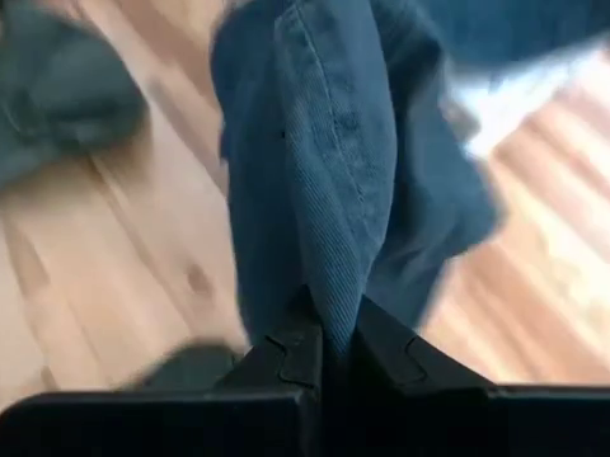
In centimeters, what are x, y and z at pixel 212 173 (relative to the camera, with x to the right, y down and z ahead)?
(-9.3, -5.6, 41.1)

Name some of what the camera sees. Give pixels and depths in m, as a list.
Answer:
- blue hat [328,178]: 0.096 m

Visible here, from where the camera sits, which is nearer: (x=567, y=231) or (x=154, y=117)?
(x=567, y=231)

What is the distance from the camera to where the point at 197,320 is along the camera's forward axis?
369mm

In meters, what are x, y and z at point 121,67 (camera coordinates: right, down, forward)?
(-0.201, -0.176, 0.441)

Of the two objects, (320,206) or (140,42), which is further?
(140,42)

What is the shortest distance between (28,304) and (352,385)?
1.362 ft

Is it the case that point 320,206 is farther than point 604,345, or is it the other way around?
point 604,345

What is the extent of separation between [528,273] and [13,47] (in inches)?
21.86

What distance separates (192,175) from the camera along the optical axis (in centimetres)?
41.2

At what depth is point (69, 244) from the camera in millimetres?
401

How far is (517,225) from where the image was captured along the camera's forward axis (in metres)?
0.372

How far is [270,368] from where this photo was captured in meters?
0.062

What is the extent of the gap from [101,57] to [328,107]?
0.434 metres

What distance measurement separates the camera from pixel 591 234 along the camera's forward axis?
0.364 m

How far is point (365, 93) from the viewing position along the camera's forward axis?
0.107 meters

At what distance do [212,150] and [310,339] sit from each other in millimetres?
372

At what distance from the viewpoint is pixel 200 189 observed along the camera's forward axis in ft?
1.334
